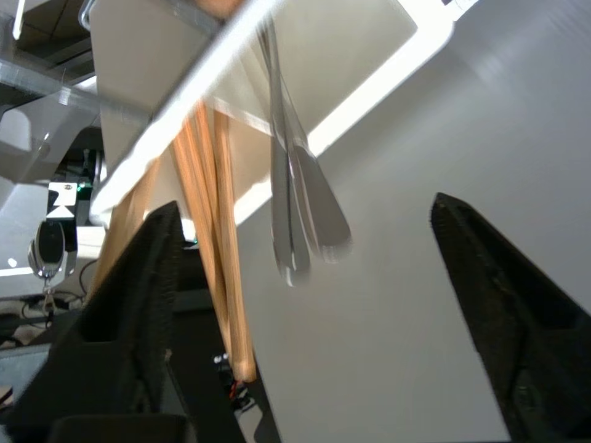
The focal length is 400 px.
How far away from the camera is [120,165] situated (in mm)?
170

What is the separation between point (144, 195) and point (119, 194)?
0.036 ft

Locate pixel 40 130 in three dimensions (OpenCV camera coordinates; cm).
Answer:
(-33.7, -12.1, 51.5)

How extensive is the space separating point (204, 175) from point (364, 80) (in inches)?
3.93

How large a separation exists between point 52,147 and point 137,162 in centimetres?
46.3

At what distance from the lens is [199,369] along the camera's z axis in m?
0.392

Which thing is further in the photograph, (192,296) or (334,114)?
(192,296)

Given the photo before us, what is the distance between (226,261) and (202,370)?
9.01 inches

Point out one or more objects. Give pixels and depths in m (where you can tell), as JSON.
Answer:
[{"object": "caddy", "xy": [328, 55]}, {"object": "chopsticks", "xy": [216, 246], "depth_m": 0.216}, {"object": "silver fork", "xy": [308, 209]}]

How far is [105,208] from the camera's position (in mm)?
184

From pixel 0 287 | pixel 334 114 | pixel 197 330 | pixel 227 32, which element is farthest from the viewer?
pixel 0 287

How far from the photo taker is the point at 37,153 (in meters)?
0.537

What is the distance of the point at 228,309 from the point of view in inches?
8.10

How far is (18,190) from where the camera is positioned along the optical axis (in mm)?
569

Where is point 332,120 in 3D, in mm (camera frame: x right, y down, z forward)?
(18, -48, 195)

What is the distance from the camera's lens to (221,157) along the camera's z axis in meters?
0.222

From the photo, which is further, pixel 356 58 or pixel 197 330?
pixel 197 330

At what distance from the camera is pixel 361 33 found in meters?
0.184
